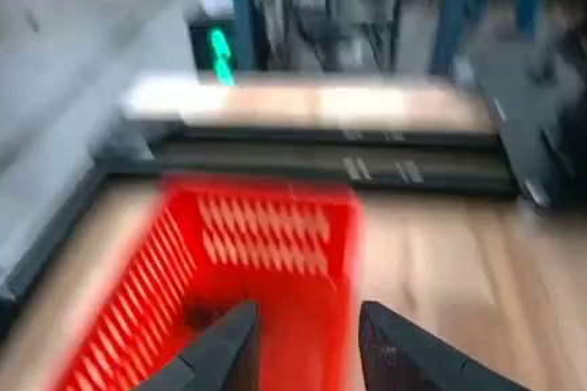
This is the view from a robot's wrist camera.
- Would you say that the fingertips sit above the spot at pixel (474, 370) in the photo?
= yes
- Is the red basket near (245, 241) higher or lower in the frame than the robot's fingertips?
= higher
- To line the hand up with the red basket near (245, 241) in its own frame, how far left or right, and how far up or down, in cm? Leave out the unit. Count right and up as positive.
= -2.8, -3.6
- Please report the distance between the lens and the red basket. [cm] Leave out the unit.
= 27.7
